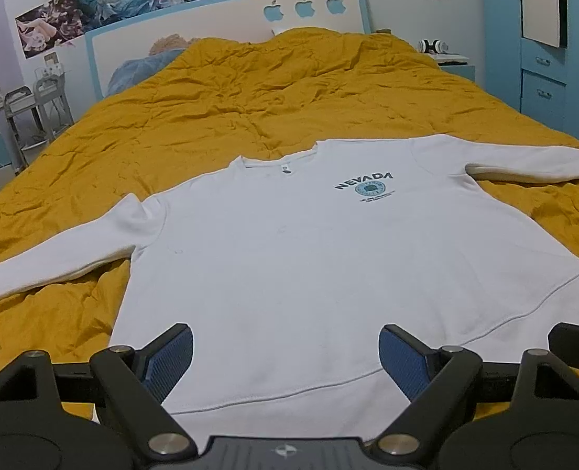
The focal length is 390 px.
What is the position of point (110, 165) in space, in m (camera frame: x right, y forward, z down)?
(-0.462, 0.917, -0.182)

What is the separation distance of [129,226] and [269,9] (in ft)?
5.484

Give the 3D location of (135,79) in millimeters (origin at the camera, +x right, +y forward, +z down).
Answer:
(-659, 1488, -672)

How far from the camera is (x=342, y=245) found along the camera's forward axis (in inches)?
16.72

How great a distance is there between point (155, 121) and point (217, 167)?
61.4cm

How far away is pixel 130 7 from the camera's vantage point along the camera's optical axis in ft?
5.633

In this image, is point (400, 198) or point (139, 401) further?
point (400, 198)

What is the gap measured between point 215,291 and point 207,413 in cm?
15.2

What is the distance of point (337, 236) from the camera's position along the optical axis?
447 millimetres

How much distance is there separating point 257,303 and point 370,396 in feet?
0.480

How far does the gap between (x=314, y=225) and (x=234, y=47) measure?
4.348ft

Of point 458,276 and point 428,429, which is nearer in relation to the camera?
point 428,429

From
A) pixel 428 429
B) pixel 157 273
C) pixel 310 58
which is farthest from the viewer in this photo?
pixel 310 58

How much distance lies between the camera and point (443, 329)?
0.285 m

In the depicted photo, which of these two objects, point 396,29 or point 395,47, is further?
point 396,29

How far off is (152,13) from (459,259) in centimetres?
203.3

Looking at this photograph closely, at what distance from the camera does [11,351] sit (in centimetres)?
33.6

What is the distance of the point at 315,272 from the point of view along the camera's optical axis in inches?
15.11

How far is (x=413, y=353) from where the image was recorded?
110mm

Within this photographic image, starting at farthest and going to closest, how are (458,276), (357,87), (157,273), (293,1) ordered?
(293,1) → (357,87) → (157,273) → (458,276)

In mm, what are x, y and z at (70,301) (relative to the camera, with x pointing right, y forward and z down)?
(-262, 408, 80)

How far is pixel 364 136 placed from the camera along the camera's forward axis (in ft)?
2.516

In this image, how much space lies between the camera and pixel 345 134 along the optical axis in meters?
0.794
